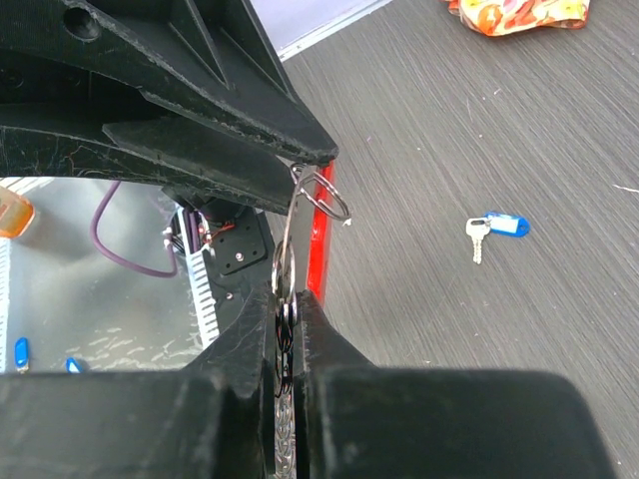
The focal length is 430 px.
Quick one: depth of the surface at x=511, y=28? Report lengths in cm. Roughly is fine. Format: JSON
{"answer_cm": 55}
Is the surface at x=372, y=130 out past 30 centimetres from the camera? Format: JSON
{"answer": true}
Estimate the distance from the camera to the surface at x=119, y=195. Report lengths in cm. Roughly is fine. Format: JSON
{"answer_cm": 69}
